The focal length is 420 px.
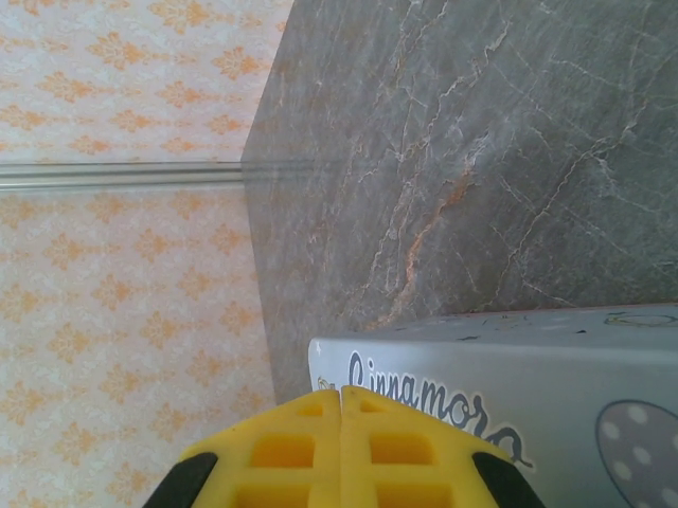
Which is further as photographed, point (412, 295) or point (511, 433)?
point (412, 295)

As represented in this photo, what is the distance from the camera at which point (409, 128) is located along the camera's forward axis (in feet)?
0.763

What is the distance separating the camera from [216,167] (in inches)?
28.67

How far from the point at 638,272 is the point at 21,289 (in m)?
0.744

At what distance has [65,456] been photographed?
1.898ft

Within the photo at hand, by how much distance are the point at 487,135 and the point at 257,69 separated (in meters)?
0.399

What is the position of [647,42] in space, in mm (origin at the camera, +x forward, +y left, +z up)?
(118, -88, 60)

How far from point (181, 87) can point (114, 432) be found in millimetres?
500

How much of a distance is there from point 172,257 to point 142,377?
19.4cm

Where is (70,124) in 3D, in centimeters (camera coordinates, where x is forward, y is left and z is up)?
(54.6, 36.3, 16.8)

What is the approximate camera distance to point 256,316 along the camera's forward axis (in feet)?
2.363

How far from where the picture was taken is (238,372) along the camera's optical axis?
688 millimetres

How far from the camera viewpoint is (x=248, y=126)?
2.063ft

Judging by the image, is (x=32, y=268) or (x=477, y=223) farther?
(x=32, y=268)

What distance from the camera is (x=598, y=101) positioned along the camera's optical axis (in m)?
0.133

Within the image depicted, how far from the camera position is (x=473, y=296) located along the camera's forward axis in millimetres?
198

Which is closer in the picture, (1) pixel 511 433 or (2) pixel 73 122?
(1) pixel 511 433

